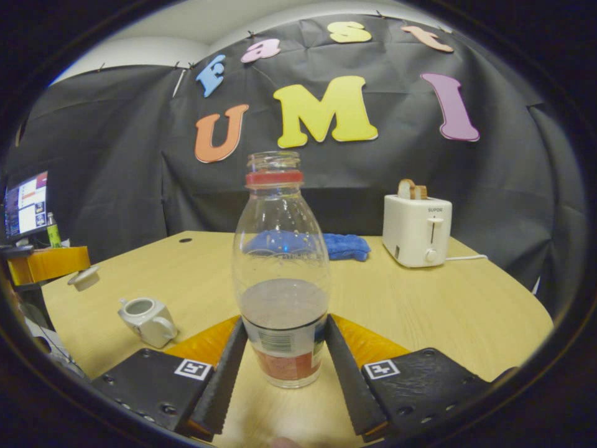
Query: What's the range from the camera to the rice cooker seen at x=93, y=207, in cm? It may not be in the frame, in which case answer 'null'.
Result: null
Query: Which is the more faraway one, the blue cloth or pixel x=254, y=176? It may not be in the frame, in which case answer 'null'.
Result: blue cloth
Query: If I'm looking through this camera, how far away is the wooden table seen at x=448, y=310, in cm? It may not be in the frame, in which case answer 'null'.
Result: 23.7
